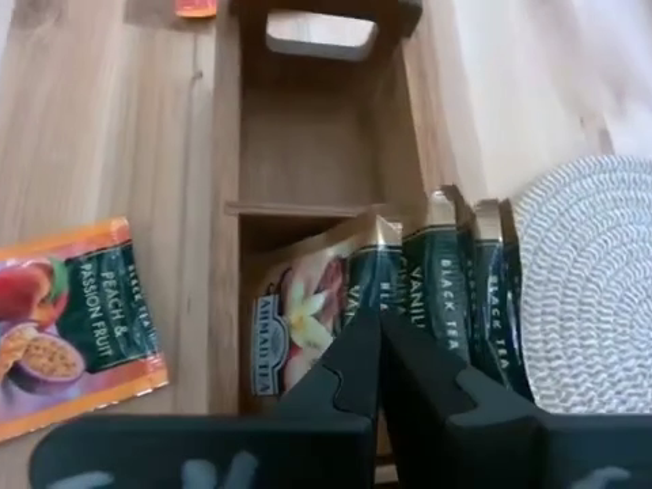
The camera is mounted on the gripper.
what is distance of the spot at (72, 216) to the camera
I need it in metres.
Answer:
Its depth is about 0.168 metres.
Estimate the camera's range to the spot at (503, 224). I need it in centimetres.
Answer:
Roughly 11.7 centimetres.
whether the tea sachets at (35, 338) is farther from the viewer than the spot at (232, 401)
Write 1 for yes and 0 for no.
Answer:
1
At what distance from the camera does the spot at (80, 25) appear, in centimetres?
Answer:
Close to 19.6 centimetres.
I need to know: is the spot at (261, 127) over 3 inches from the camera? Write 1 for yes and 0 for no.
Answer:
1
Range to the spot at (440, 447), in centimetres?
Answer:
The depth is 6.1 centimetres.
